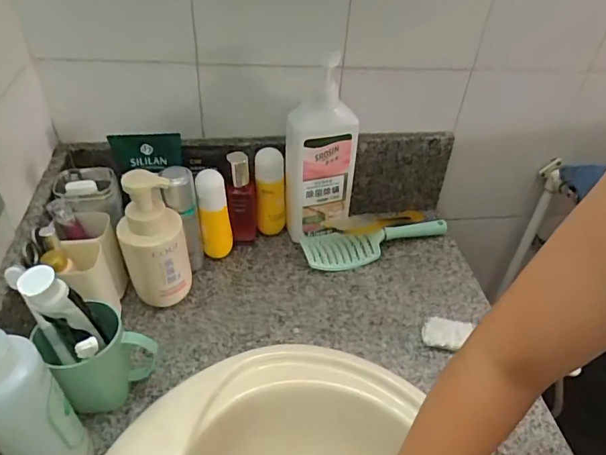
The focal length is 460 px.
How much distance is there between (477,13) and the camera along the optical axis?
0.647 m

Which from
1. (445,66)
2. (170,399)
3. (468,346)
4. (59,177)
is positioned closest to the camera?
(468,346)

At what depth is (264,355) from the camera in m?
0.588

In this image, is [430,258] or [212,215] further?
[430,258]

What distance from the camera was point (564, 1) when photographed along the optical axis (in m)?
0.632

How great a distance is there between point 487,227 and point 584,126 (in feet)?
0.814

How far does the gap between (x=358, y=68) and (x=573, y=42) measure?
0.332 meters

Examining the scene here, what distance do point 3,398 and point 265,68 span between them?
1.567ft

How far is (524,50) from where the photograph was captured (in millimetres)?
669

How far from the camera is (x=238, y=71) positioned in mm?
630

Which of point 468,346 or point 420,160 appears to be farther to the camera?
point 420,160

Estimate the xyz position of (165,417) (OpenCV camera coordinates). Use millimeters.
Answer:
(-157, 219, 540)

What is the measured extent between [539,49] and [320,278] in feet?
1.563

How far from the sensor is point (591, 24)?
656 mm

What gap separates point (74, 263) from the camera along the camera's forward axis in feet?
1.790

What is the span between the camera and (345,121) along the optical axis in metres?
0.627

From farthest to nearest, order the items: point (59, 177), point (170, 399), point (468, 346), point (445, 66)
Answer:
point (445, 66)
point (59, 177)
point (170, 399)
point (468, 346)

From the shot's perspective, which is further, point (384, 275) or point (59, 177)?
point (384, 275)

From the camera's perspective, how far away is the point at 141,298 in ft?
2.111

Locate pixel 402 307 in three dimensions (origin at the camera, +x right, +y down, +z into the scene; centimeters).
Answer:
(14.6, 11.6, 66.6)

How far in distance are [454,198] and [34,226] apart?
2.146ft

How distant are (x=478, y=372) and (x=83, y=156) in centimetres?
58.2

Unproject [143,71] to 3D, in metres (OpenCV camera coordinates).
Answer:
(-0.209, -0.204, 0.619)
